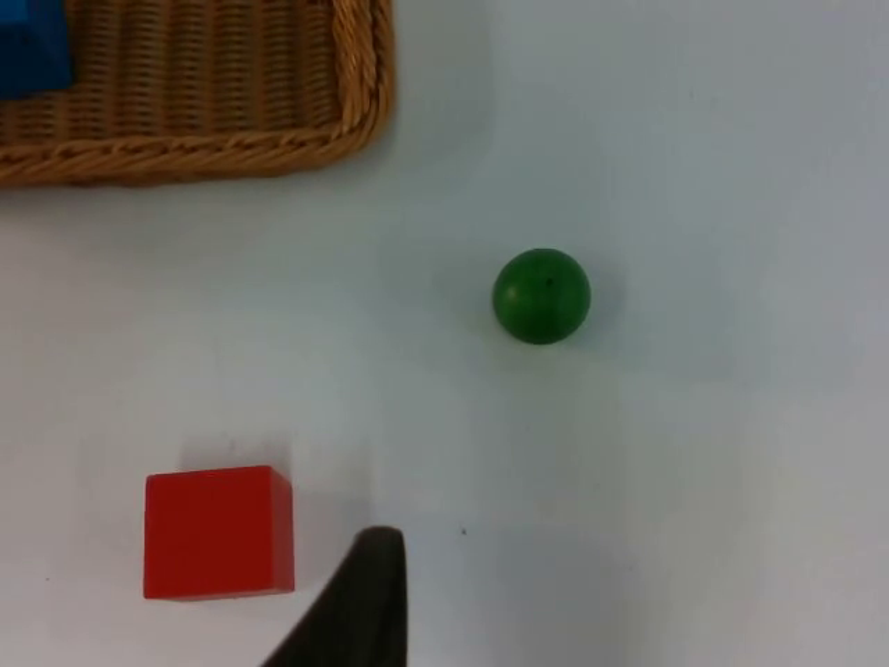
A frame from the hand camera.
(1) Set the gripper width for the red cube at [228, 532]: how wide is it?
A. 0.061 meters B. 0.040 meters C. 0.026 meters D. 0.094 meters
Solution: A
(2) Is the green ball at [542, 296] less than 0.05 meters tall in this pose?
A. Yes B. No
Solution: A
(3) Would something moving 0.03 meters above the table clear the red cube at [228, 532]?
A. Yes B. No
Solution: B
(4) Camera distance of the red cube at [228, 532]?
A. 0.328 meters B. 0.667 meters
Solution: A
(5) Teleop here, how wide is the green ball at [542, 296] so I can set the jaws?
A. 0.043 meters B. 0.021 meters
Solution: A
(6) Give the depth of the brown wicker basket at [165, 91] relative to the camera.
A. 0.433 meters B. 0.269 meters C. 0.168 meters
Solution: A
